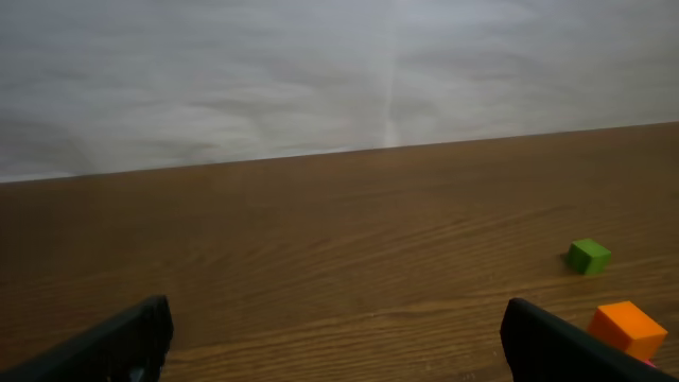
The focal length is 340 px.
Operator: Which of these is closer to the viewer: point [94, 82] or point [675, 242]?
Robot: The nearer to the camera, of point [94, 82] and point [675, 242], is point [675, 242].
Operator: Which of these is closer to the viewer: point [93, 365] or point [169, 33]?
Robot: The nearer to the camera, of point [93, 365] and point [169, 33], is point [93, 365].
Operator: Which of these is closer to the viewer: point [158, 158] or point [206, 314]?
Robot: The nearer to the camera, of point [158, 158] and point [206, 314], is point [206, 314].
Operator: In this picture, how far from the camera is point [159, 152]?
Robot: Point [159, 152] has a depth from the camera of 59.1 centimetres.
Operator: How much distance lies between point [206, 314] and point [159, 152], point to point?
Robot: A string stretched from point [206, 314] to point [159, 152] would measure 37.3 centimetres.
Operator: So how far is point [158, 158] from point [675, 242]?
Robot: The Euclidean distance from point [158, 158] to point [675, 242] measures 74.8 centimetres.
